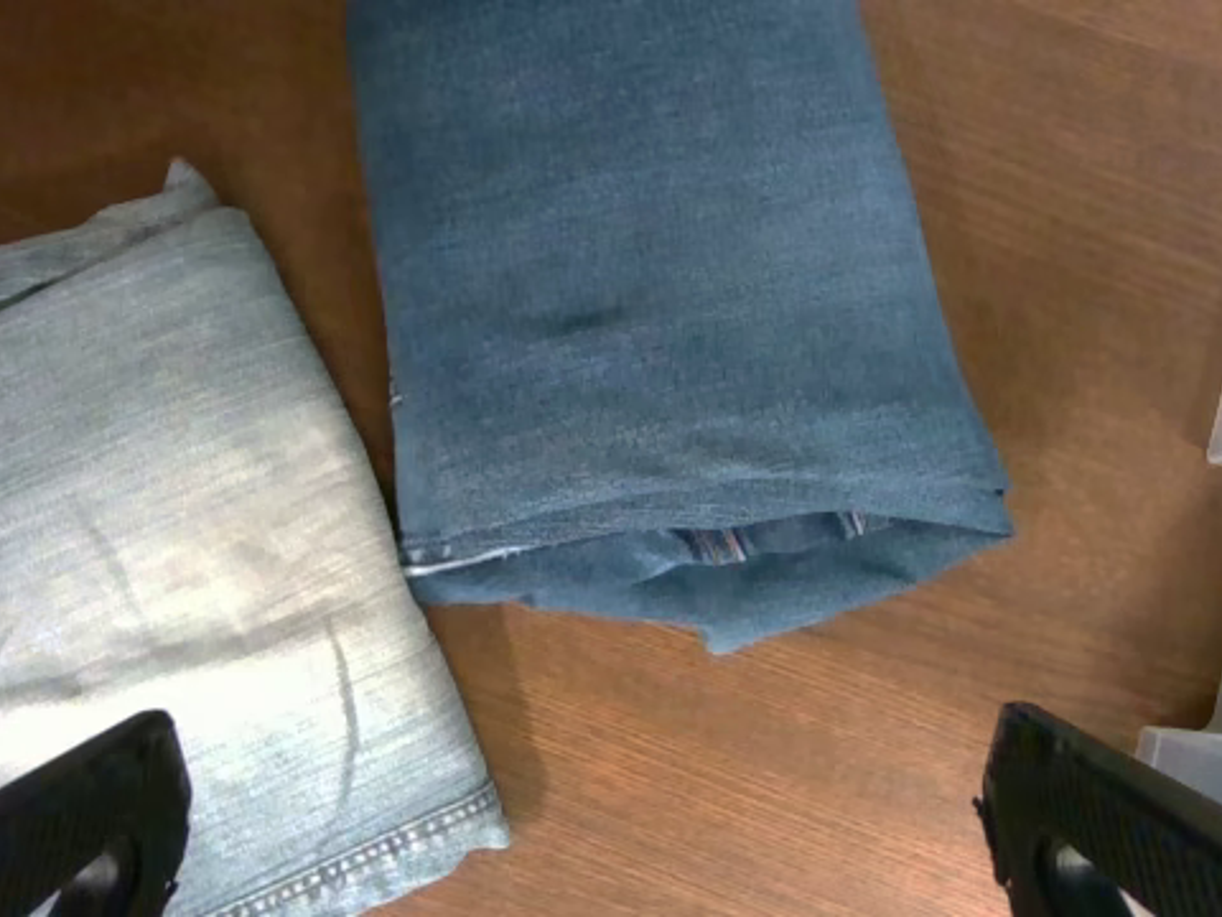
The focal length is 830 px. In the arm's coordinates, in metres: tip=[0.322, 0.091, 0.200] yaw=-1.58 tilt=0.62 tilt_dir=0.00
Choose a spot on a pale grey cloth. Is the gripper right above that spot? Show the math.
Pale grey cloth: pixel (136, 561)
Spot straight below the gripper: (592, 648)
Offset right in the image ≈ -0.147 m
Offset up in the image ≈ 0.028 m
Image right, in the arm's axes = (cos(yaw), sin(yaw)) = (cos(-1.58), sin(-1.58)) = (-0.009, -1.000)
Image up, in the arm's axes = (-sin(yaw), cos(yaw)) = (1.000, -0.009)
Move = offset right · image right + offset up · image up = -0.147 · (-0.009, -1.000) + 0.028 · (1.000, -0.009) = (0.029, 0.147) m
New position = tip + move = (0.322, 0.091) + (0.029, 0.147) = (0.351, 0.238) m
Distance to move = √(0.029² + 0.147²) = 0.150 m
Lined up (within 0.02 m)? 0.150 ≥ 0.02, so no
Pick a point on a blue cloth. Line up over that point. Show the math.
Blue cloth: pixel (696, 447)
Spot straight below the gripper: (592, 648)
Offset right in the image ≈ 0.030 m
Offset up in the image ≈ 0.063 m
Image right, in the arm's axes = (cos(yaw), sin(yaw)) = (cos(-1.58), sin(-1.58)) = (-0.009, -1.000)
Image up, in the arm's axes = (-sin(yaw), cos(yaw)) = (1.000, -0.009)
Move = offset right · image right + offset up · image up = 0.030 · (-0.009, -1.000) + 0.063 · (1.000, -0.009) = (0.063, -0.031) m
New position = tip + move = (0.322, 0.091) + (0.063, -0.031) = (0.385, 0.060) m
Distance to move = √(0.063² + (-0.031)²) = 0.070 m
Lined up to begin with (within 0.02 m)? 0.070 ≥ 0.02, so no
